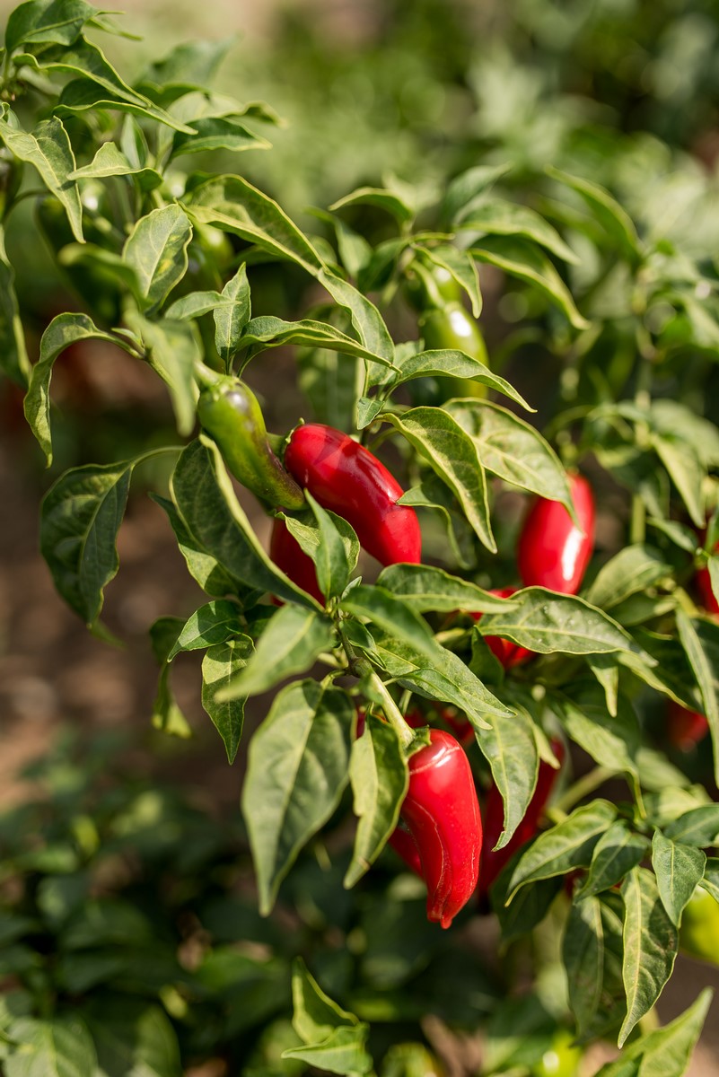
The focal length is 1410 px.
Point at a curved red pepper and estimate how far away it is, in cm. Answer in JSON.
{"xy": [444, 824], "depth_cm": 59.9}
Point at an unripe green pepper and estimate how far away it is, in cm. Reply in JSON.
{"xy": [245, 442], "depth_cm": 58.1}
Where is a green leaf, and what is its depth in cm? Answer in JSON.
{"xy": [293, 777], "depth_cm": 51.7}
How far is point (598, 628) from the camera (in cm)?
62.2
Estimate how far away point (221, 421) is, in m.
0.574
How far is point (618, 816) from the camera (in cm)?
69.3
